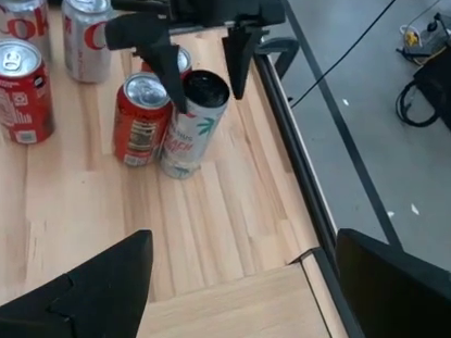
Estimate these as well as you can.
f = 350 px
To reach the red can @ <188, 59> in this image, which way should the silver can @ <192, 124> go vertically?
Up
As pictured, are the gripper fingers to the right or the left of the silver can @ <192, 124>?
Right
Which way should the gripper move sideways to line up with the red can @ <188, 59>, left or right?
Left
